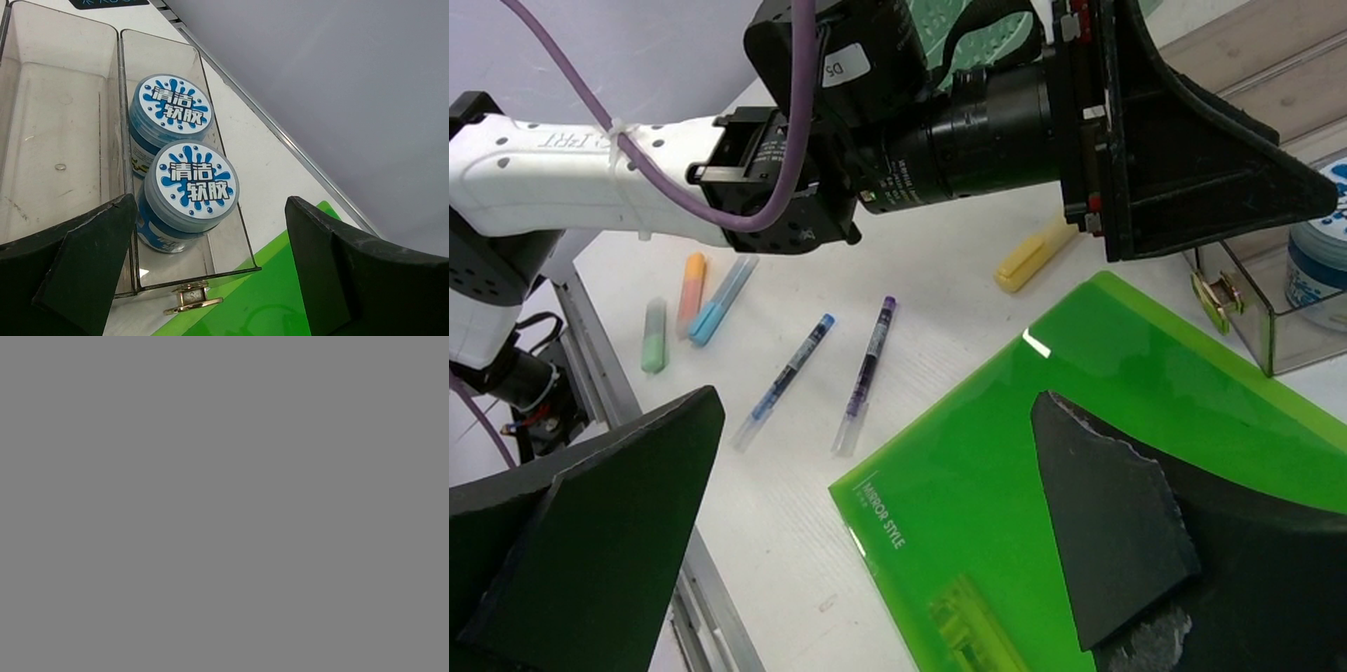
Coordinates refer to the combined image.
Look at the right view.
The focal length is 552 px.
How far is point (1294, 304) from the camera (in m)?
0.30
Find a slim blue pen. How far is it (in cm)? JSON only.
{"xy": [790, 372], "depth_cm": 48.1}
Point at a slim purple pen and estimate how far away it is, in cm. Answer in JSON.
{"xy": [867, 367], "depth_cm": 43.8}
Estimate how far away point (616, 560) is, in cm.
9.7
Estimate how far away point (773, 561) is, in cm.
38.8
